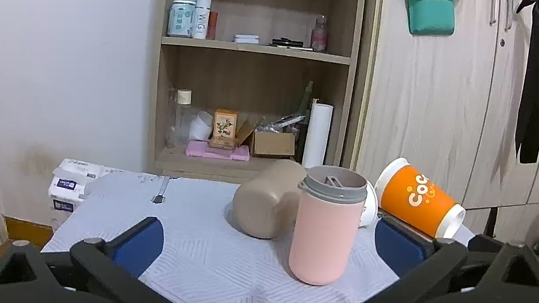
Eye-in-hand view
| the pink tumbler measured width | 6 cm. |
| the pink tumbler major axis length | 12 cm. |
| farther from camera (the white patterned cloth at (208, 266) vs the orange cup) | The orange cup. |
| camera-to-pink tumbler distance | 28 cm. |
